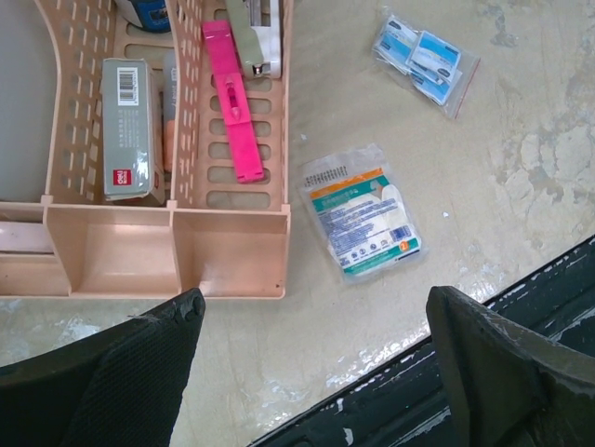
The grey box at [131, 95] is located 26.4 centimeters from the end effector's fingertips.
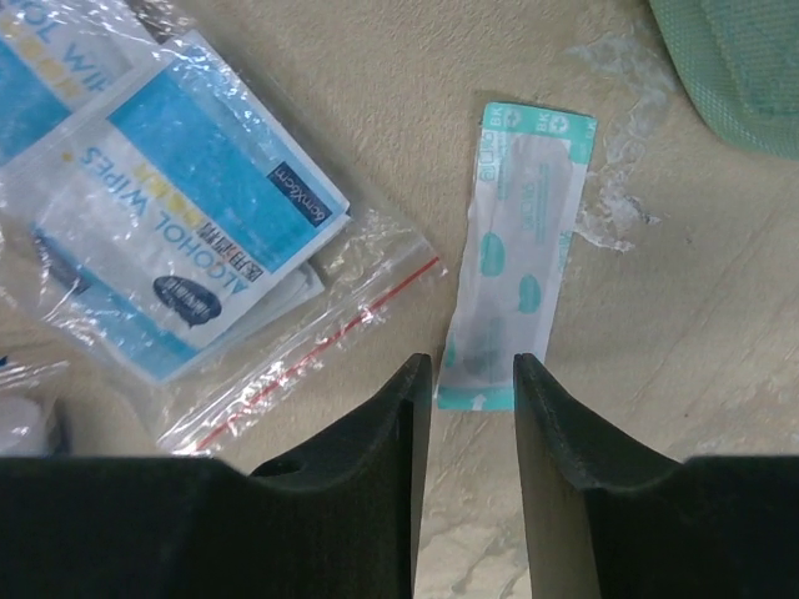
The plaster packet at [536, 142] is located 6.1 centimeters from the end effector's fingertips.
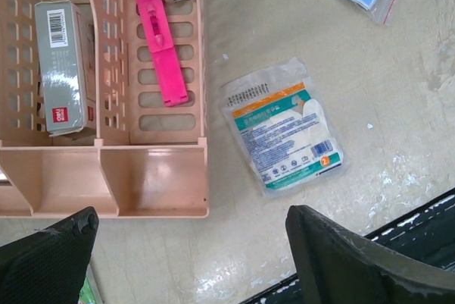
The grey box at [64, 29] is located 22.3 centimeters from the end effector's fingertips.
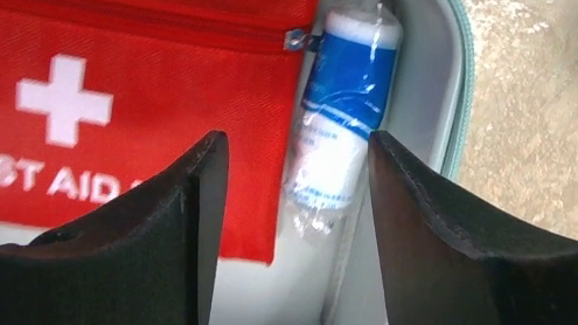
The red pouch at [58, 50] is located 10.8 centimeters from the end effector's fingertips.
